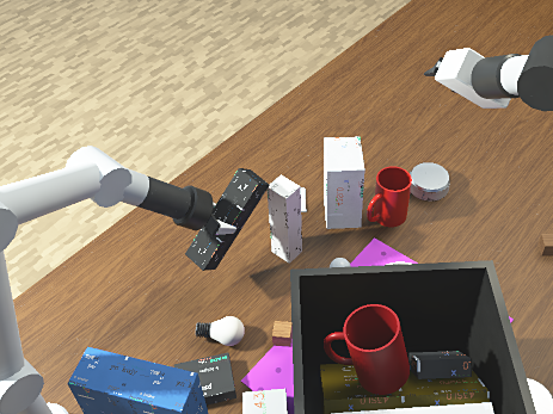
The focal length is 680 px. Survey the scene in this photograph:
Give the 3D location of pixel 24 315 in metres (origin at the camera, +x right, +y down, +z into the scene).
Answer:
(-0.441, 0.190, 1.242)

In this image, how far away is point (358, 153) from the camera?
4.082ft

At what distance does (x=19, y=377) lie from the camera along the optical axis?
91.5 cm

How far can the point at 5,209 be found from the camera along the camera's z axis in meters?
0.752

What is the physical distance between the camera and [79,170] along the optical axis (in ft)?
3.092

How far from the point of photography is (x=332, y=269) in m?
0.999

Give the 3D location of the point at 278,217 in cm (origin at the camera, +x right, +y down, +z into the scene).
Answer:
(0.5, 1.9, 120.9)

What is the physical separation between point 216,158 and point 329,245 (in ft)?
1.117

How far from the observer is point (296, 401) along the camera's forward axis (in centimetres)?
86.6

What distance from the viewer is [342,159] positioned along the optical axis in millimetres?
1236

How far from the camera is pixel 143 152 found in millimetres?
2618

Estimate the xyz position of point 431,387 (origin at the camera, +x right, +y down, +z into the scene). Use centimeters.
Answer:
(22.0, 25.4, 96.2)

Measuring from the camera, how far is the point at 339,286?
1016 millimetres

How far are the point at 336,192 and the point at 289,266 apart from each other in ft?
0.539
